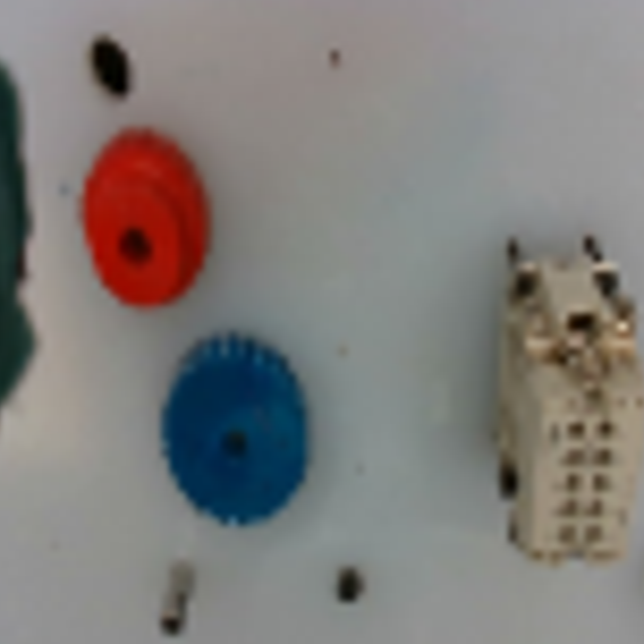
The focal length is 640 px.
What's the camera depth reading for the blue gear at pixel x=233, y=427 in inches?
Approximately 12.4 inches.
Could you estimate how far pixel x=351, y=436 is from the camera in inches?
Approximately 12.8 inches.
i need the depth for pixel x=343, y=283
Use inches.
Approximately 11.9 inches.
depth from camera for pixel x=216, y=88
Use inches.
Approximately 11.0 inches.
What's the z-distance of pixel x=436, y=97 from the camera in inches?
Approximately 10.6 inches.
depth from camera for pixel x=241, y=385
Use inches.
Approximately 12.2 inches.
